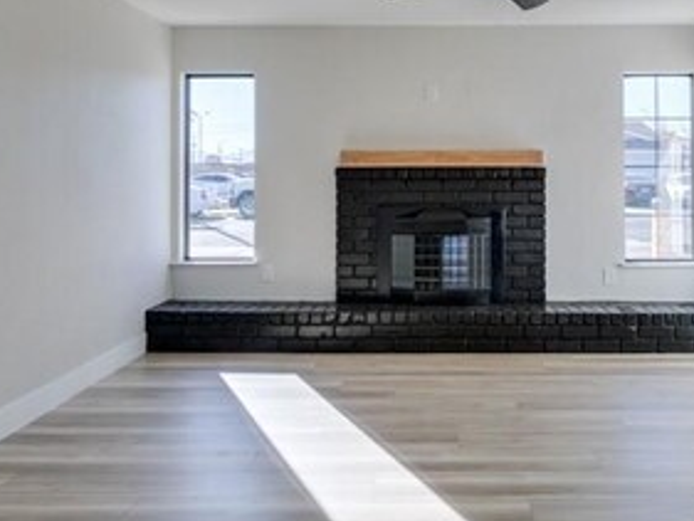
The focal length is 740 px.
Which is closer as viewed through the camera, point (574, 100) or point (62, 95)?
point (62, 95)

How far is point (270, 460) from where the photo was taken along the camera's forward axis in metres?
3.41

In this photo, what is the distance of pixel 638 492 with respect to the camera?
290 cm

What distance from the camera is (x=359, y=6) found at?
4818 mm

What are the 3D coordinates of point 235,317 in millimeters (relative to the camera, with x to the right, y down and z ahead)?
(-745, 366, 5441)

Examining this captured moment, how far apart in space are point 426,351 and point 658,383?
1.61m

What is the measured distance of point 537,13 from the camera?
194 inches

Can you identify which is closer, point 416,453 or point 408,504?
point 408,504

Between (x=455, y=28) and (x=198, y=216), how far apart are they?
2470mm

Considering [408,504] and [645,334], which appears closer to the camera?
[408,504]

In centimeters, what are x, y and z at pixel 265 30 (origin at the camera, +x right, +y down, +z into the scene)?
(-61, -177, 561)

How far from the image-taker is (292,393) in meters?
4.40

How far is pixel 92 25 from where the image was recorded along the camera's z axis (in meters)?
4.46

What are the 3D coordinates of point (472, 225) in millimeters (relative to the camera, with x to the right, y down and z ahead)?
(963, -272, 5533)

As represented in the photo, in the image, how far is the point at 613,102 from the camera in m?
5.39

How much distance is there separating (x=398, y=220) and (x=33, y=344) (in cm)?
258

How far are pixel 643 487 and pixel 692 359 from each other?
2.29m

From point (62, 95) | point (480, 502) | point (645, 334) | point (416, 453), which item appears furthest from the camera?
point (645, 334)

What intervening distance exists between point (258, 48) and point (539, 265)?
106 inches

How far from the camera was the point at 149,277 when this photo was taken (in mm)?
5550

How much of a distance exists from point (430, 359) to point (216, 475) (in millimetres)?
2196

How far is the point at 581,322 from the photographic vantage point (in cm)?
514

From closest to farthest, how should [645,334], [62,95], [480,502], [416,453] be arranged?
1. [480,502]
2. [416,453]
3. [62,95]
4. [645,334]
